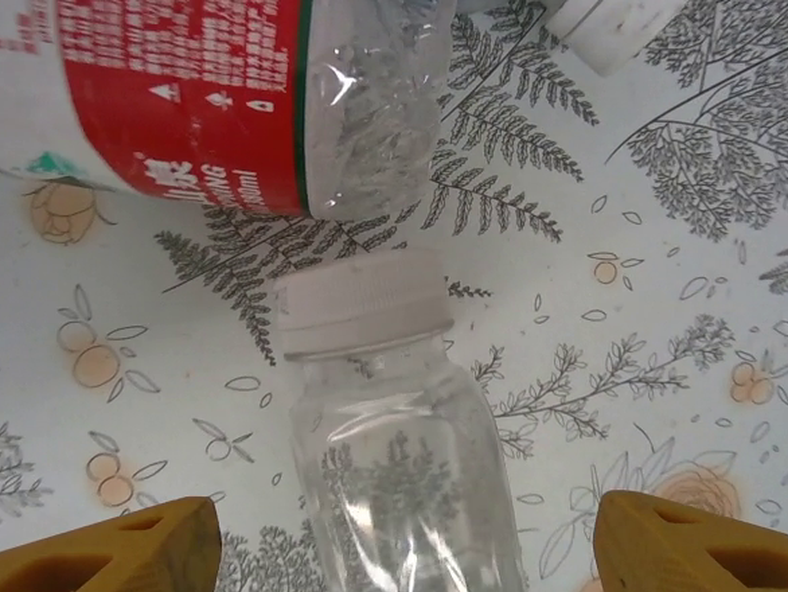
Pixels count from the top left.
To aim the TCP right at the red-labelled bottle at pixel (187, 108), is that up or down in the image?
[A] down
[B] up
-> [B] up
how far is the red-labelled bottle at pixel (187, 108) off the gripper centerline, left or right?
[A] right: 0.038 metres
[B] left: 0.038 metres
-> [B] left: 0.038 metres
